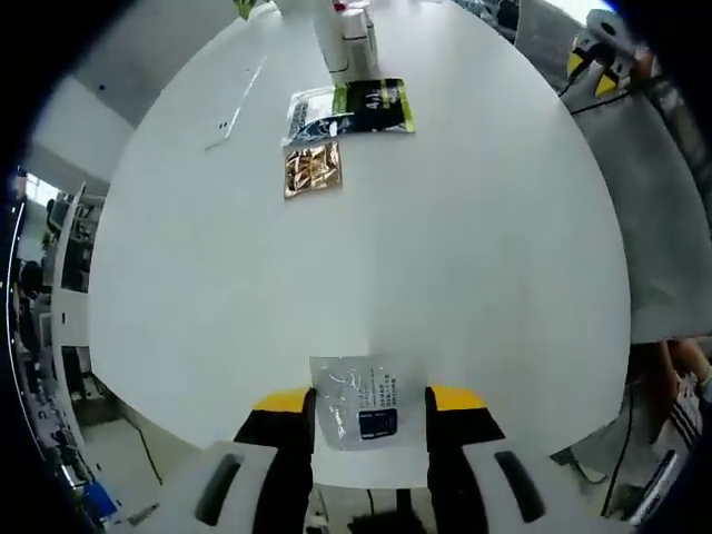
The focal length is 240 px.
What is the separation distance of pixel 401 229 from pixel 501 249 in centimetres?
9.6

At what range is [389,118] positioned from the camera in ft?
0.72

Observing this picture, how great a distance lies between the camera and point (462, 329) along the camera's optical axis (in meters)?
0.19

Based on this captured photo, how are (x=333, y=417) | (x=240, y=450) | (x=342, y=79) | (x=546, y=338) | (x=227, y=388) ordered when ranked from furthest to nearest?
(x=342, y=79)
(x=227, y=388)
(x=546, y=338)
(x=333, y=417)
(x=240, y=450)

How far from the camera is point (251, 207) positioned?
0.22 m

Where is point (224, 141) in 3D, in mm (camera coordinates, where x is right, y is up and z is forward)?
(-204, 200, 247)

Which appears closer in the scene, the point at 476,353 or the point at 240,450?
the point at 240,450

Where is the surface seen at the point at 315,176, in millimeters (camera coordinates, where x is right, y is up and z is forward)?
(-52, 107, 218)

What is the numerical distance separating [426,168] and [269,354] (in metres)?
0.23

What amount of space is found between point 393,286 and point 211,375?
0.21 meters

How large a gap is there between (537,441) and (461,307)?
18.5 cm

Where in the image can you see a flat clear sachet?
[356,403]

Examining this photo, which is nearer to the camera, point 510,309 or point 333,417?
point 333,417

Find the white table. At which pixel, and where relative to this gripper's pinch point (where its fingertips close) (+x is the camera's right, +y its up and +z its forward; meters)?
[467,278], offset (0.090, 0.053, 0.067)

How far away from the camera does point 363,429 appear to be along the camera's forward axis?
10.6 cm

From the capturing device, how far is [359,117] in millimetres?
224

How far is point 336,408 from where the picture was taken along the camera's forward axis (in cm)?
10.9

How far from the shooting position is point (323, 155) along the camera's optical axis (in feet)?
0.73

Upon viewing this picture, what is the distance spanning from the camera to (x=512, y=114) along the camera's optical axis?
0.695 feet

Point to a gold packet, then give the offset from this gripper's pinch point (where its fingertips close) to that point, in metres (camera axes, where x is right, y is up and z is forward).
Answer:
(313,169), offset (-0.053, 0.166, 0.095)
